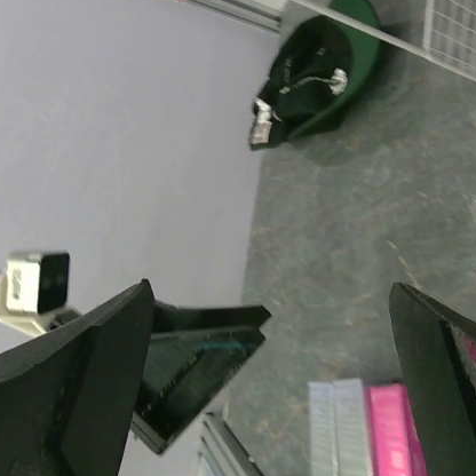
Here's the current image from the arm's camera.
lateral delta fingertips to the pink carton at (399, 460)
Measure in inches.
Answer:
Best guess: 3.8in to the right.
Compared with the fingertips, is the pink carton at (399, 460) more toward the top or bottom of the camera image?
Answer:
The pink carton at (399, 460) is nearer the bottom of the camera image than the fingertips.
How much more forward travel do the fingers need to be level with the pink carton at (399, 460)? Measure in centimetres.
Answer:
It's 0.5cm.
